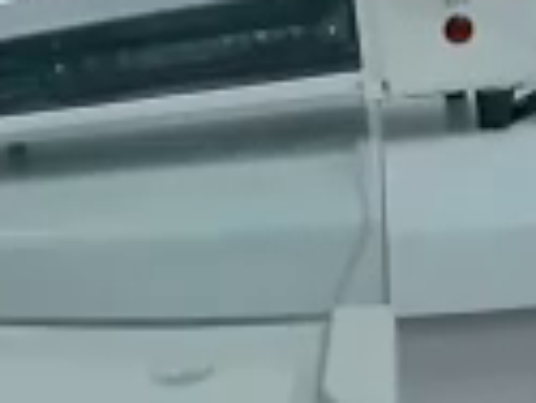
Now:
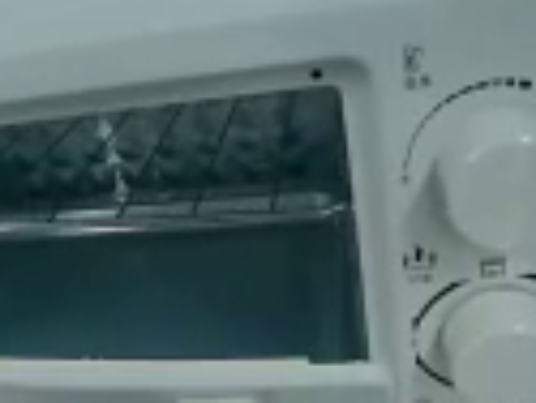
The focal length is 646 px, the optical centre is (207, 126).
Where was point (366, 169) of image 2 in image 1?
out of view
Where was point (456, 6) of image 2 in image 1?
out of view
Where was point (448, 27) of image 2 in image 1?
out of view
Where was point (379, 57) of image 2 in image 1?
out of view
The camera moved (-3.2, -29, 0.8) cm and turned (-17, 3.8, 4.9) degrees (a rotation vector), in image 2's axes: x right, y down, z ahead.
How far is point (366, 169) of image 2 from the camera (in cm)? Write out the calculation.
Match in image 1: out of view, so can't triangulate
Estimated depth ≈ 18.2 cm
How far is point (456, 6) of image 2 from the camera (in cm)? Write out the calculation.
Match in image 1: out of view, so can't triangulate
Estimated depth ≈ 15.6 cm
